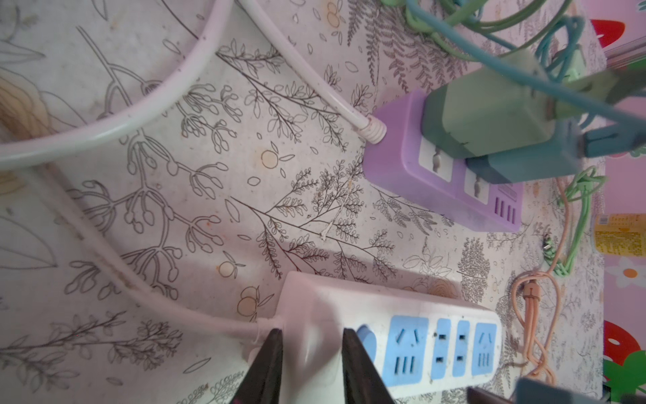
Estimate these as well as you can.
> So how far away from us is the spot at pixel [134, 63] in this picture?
Around 9.0 cm
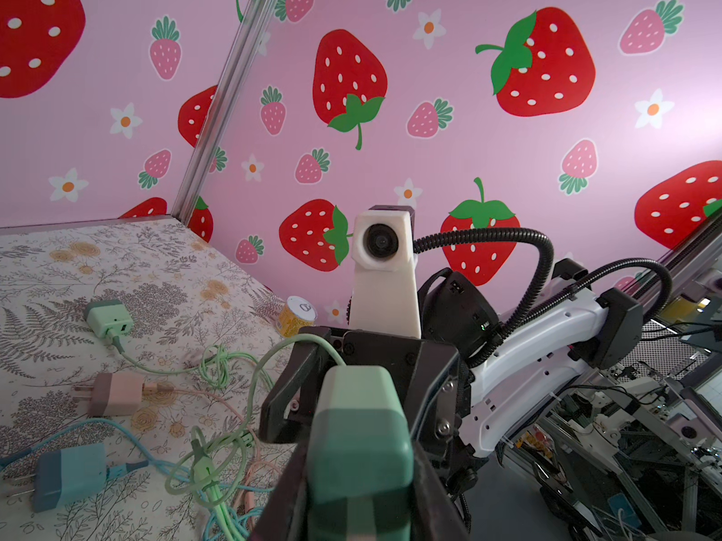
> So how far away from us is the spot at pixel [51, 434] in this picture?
Around 30.3 cm
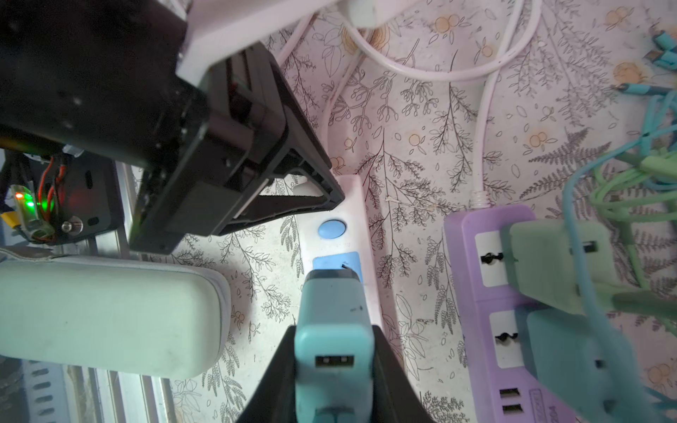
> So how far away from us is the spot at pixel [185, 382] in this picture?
Around 20.5 cm
